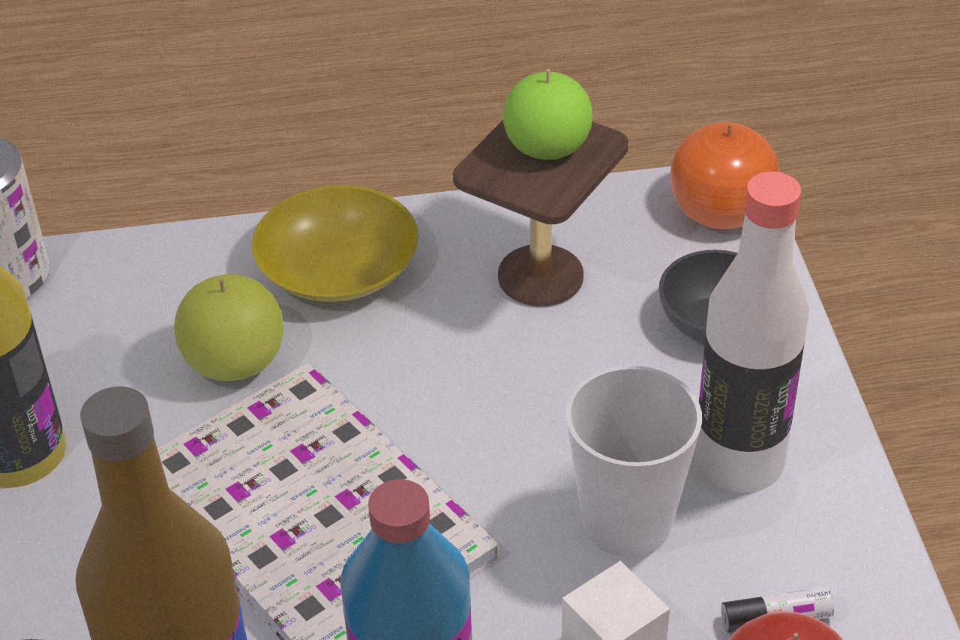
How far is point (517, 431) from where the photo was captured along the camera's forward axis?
45.64 inches

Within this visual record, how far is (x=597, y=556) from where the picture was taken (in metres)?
1.08

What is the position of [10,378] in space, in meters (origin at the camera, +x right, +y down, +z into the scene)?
(-0.290, 0.036, 1.070)

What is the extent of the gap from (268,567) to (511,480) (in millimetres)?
171

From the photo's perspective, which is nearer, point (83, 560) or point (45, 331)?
point (83, 560)

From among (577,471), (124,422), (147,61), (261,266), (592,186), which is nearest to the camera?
(124,422)

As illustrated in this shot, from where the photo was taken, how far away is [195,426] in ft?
3.77

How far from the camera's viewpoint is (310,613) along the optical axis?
3.405 feet

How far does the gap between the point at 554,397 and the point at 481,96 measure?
135.2cm

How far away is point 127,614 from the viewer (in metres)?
0.82

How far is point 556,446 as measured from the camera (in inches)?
45.24

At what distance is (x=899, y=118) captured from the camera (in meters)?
2.42

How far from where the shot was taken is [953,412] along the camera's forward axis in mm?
2026

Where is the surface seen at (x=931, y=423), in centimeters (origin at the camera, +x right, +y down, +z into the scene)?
(52.6, 12.1, 201.4)

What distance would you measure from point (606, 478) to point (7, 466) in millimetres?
392

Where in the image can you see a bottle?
(405, 573)

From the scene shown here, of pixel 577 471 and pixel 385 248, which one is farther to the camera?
pixel 385 248

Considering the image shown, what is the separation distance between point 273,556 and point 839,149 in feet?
4.91
